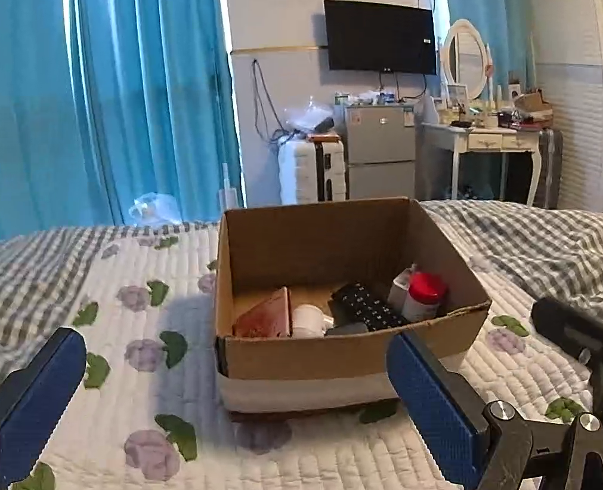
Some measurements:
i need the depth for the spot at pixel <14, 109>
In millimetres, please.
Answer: The spot at pixel <14, 109> sits about 1036 millimetres away.
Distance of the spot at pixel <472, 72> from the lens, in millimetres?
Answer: Looks like 1957 millimetres.
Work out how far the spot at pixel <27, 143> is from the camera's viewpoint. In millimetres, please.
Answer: I'd estimate 1149 millimetres.
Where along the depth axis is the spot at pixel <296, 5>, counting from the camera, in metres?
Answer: The spot at pixel <296, 5> sits about 1.758 metres away.
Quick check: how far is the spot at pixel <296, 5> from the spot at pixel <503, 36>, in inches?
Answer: Best guess: 55.7 inches.
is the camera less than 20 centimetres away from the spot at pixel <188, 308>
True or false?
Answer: false
